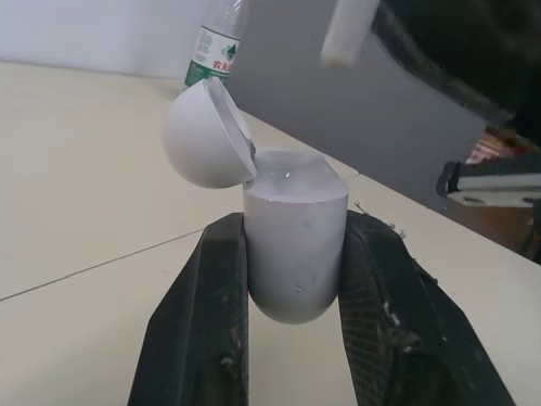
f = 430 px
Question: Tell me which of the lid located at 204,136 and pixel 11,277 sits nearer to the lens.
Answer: Between pixel 11,277 and the lid located at 204,136, the nearer to the camera turns out to be the lid located at 204,136.

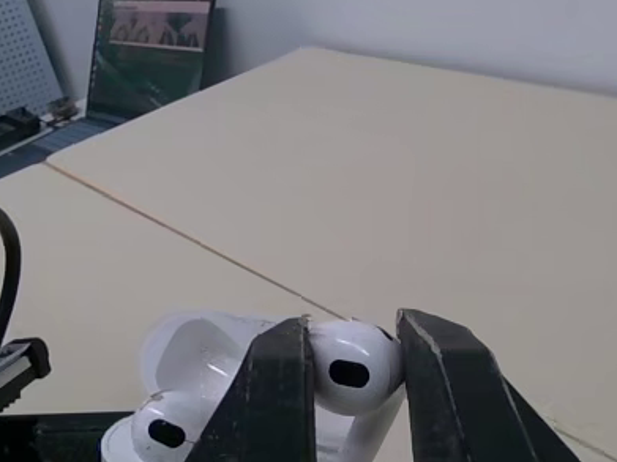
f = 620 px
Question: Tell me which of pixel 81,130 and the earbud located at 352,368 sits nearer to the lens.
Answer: Between the earbud located at 352,368 and pixel 81,130, the nearer to the camera turns out to be the earbud located at 352,368.

